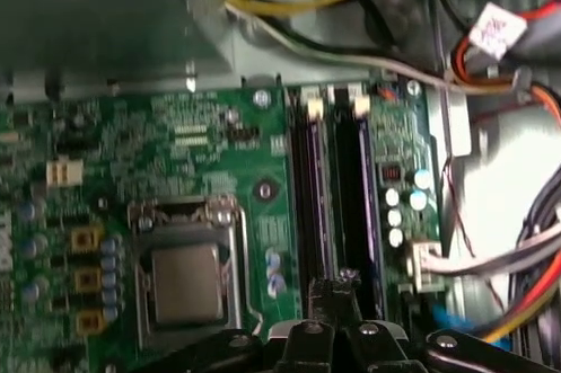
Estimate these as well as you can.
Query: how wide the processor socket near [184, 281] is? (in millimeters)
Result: About 30 mm.
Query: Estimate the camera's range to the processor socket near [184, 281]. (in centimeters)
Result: 20.0 cm from the camera.
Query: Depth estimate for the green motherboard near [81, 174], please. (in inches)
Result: That's 8.2 in.
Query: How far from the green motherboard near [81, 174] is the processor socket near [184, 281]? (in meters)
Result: approx 0.069 m
